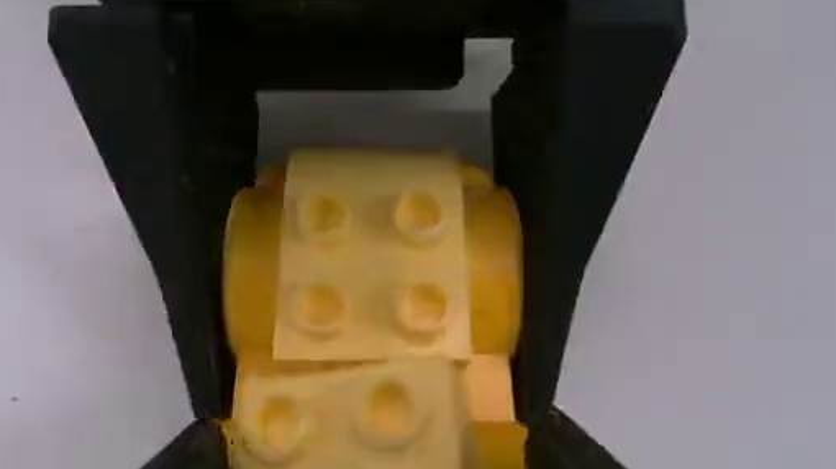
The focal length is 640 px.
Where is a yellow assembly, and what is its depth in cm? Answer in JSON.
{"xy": [356, 446], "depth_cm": 8.7}
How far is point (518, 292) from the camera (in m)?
0.107
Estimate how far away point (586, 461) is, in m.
0.075
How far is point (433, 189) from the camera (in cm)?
10.6
